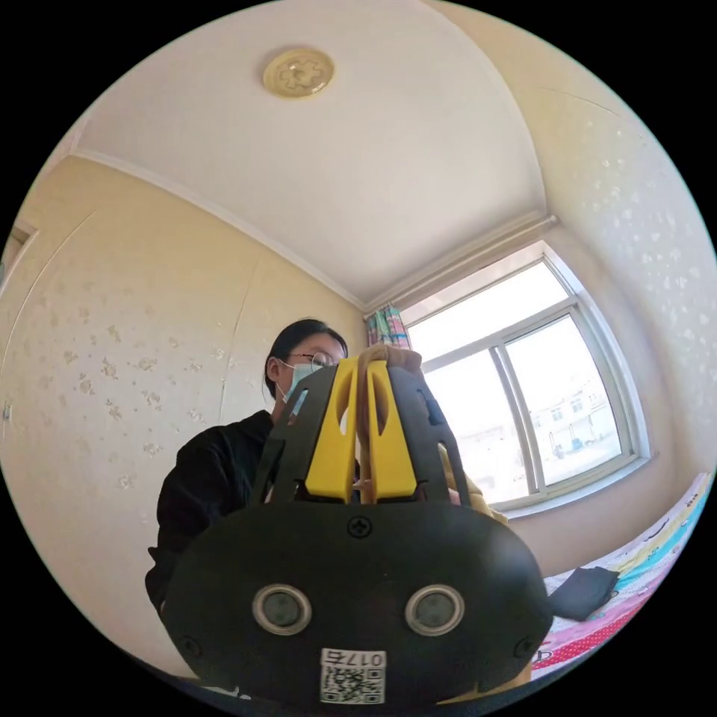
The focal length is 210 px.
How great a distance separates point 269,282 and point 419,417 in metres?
1.540

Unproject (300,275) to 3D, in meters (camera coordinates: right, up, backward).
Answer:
(-0.479, 0.747, -1.627)

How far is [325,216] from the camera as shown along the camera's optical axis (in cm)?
139.4

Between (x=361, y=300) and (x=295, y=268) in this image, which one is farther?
(x=361, y=300)

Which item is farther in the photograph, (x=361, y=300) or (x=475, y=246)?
(x=361, y=300)

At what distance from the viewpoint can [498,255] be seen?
4.831 ft

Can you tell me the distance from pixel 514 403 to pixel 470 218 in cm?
160.9

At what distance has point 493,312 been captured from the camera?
1.661 metres

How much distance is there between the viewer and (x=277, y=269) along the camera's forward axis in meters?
1.435

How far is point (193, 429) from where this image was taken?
0.701 metres

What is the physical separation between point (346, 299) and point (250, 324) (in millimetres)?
1149

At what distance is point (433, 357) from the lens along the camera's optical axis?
1930mm

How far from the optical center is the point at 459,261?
1685 mm

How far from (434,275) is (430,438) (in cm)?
208.4

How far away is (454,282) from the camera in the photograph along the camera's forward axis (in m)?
1.733

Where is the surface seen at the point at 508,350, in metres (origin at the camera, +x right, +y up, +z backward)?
(1.262, 0.111, -1.475)

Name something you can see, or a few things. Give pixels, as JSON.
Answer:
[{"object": "yellow jacket", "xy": [385, 357]}, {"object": "window", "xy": [538, 403]}]

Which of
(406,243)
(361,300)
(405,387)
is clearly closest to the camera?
(405,387)
